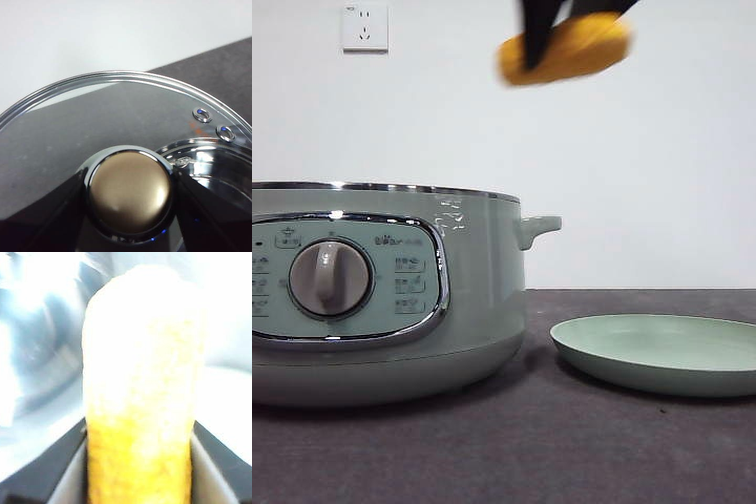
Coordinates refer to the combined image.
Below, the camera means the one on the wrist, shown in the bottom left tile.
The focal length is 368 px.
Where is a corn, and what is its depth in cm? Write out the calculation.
Position in the image: (141, 428)
Edges: (85, 408), (193, 408)
Size in pixels = 193 − 85 = 108 px
Actual size ≈ 3.2 cm
Distance = focal length × actual size / size in pixels = 368 × 3.2 / 108 = 10.9 cm
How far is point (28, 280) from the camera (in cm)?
33.8
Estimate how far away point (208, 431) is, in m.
0.117
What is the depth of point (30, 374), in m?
0.325
